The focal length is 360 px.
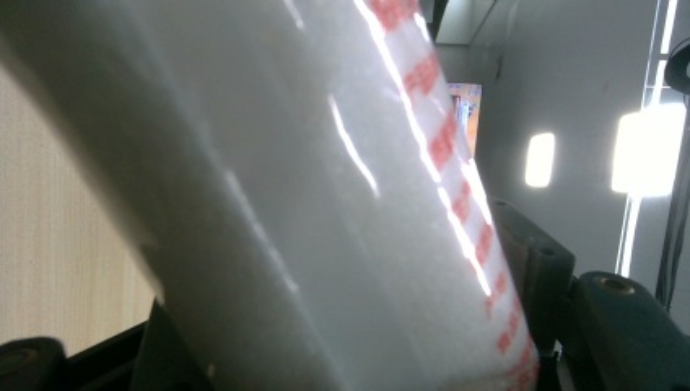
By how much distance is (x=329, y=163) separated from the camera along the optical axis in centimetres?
5.1

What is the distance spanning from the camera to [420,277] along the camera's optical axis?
0.058 meters

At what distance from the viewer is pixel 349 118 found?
0.166 ft

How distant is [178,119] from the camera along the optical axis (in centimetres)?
4.7

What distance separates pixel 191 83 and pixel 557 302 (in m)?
0.086

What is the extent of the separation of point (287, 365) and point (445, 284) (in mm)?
29

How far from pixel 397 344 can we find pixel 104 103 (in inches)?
2.22

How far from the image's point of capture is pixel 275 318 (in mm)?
55

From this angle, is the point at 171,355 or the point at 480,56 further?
the point at 480,56

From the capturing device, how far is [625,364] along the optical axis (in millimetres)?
58

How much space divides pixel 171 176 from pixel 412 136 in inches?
1.39

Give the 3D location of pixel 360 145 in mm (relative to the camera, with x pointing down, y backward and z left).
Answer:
(-7, -52, -2)

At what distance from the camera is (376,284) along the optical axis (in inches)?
2.22

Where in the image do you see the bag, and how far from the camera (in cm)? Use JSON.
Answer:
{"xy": [326, 202], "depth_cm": 5.2}

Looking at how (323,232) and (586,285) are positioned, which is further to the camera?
(586,285)

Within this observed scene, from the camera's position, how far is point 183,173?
0.160ft

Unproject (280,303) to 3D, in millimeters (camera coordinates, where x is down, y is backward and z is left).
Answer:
(17, -54, 10)

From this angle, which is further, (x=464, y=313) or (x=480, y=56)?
(x=480, y=56)
